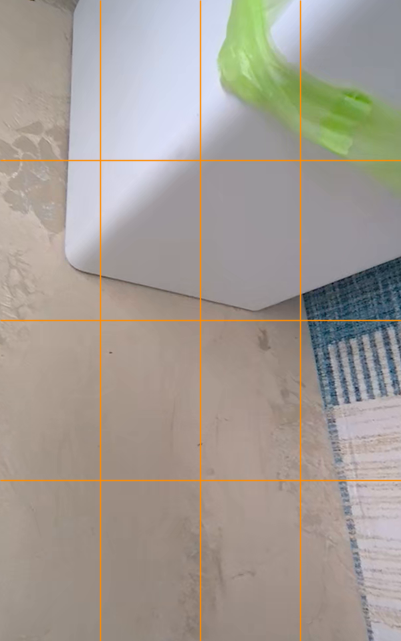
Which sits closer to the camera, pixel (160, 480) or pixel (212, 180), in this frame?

pixel (212, 180)

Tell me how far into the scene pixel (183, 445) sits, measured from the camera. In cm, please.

36.3 centimetres

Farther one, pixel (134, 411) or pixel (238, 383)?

pixel (238, 383)

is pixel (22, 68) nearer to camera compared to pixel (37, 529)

no

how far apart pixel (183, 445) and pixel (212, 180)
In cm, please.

21.1 centimetres

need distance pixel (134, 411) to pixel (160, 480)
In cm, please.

5.7 centimetres

